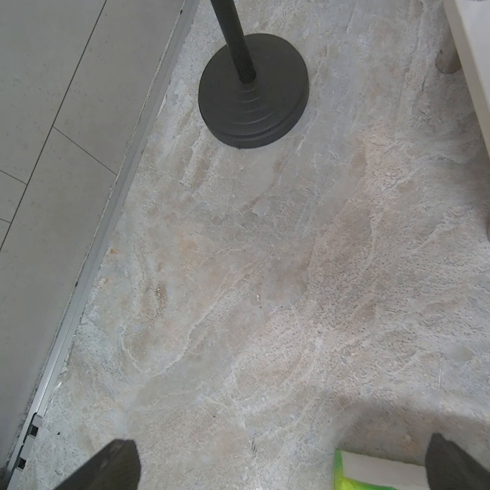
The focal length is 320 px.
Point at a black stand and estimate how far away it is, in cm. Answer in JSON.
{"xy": [254, 85], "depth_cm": 29.9}
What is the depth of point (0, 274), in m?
0.290
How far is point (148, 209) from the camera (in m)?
0.315
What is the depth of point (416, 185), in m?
0.271
